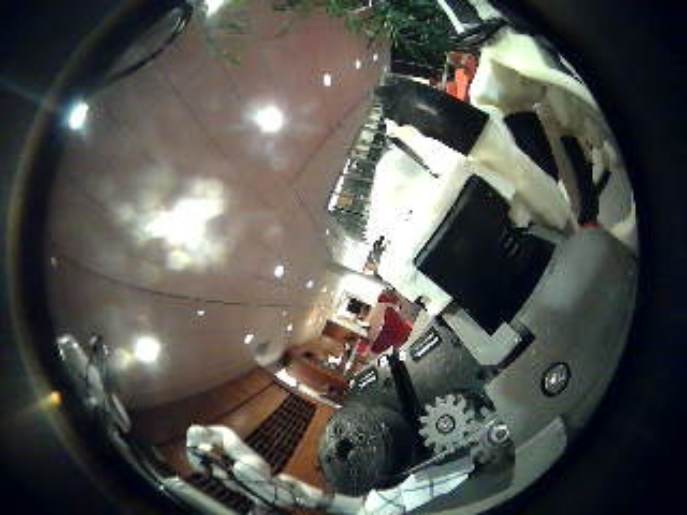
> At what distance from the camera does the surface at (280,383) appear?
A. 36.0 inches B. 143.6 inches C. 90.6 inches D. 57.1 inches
B
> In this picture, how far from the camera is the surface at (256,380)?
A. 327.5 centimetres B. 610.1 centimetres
A
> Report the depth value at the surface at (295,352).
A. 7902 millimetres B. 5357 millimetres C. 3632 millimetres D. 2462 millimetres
B
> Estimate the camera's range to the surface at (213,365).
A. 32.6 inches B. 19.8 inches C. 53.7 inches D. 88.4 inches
D
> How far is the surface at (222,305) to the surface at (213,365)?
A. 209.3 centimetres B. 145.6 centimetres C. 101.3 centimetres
B
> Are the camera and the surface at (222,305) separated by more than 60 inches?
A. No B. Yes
B
